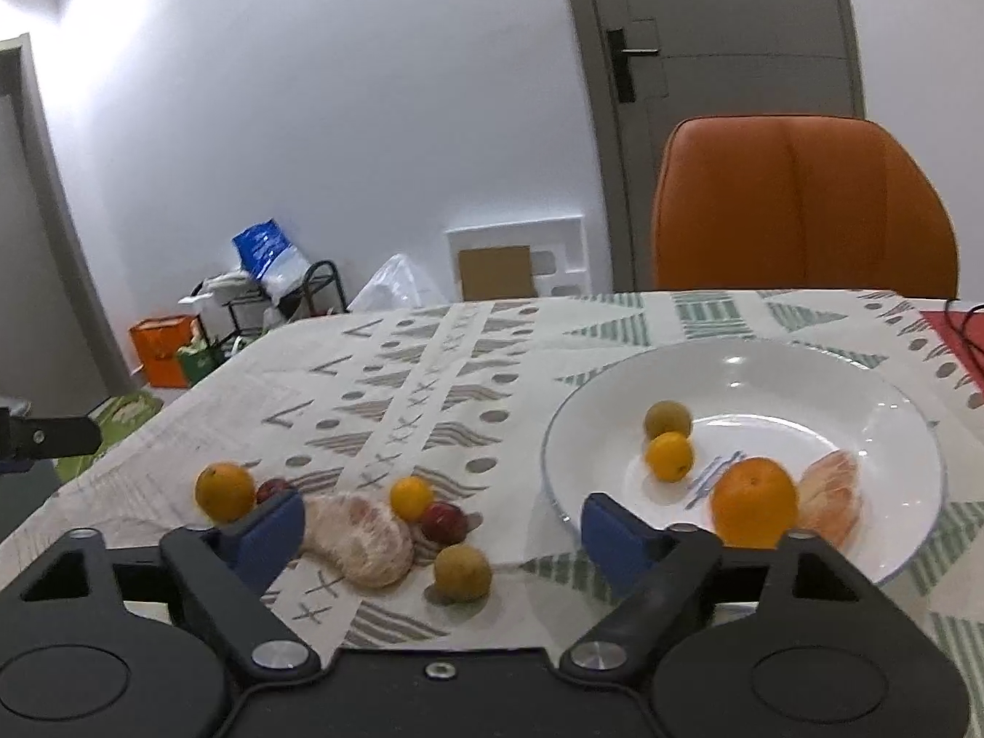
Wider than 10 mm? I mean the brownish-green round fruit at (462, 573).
Yes
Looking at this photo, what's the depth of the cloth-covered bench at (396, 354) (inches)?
19.3 in
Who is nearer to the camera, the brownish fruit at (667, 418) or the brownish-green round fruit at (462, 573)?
The brownish-green round fruit
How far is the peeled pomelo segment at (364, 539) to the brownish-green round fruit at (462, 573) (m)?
0.060 m
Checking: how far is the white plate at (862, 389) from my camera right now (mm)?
237 mm
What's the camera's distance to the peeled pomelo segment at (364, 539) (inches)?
10.3 in
